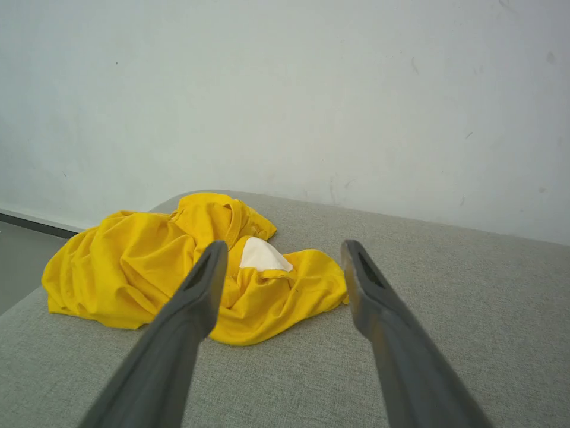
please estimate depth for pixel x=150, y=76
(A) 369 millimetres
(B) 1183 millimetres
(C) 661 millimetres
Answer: C
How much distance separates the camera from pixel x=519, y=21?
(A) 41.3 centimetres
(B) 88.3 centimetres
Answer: A
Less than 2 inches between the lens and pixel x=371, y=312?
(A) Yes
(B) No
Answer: B
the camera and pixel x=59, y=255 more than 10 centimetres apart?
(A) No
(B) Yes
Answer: B
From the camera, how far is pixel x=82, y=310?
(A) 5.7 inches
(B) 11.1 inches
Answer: B
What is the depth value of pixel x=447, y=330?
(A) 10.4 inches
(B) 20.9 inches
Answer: A
